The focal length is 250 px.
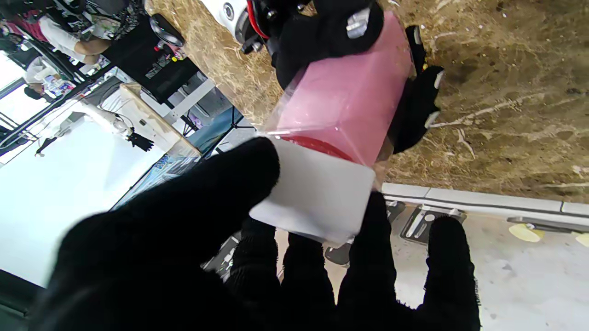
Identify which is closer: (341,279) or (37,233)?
(341,279)

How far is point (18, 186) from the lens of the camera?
259.1 cm

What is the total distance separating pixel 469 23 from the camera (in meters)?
0.28

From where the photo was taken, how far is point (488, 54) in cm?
29.7

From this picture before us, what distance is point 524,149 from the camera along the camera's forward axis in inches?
14.58

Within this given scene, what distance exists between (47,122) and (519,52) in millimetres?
3552

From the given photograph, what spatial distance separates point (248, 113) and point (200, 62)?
0.653 feet

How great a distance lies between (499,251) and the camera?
405mm

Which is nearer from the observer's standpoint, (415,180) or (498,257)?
(498,257)

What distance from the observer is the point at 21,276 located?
292.2 cm

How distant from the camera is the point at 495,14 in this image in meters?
0.26

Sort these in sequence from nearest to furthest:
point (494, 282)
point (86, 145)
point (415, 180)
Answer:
point (494, 282) → point (415, 180) → point (86, 145)

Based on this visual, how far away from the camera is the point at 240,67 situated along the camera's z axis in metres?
0.64

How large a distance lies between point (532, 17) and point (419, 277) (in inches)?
15.60

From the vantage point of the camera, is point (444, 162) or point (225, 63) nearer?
point (444, 162)

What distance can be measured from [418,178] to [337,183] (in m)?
0.53

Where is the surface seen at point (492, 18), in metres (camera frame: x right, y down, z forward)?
(0.210, -0.164, 0.268)

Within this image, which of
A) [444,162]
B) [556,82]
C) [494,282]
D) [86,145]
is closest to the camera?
[556,82]

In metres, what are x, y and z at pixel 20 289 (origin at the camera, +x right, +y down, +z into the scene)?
(-3.389, 1.468, 2.986)

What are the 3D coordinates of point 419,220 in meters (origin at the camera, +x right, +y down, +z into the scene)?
(0.266, 0.113, 0.550)

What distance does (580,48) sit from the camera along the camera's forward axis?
0.811ft

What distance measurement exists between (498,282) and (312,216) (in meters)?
0.42

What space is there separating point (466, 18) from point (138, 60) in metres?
2.40
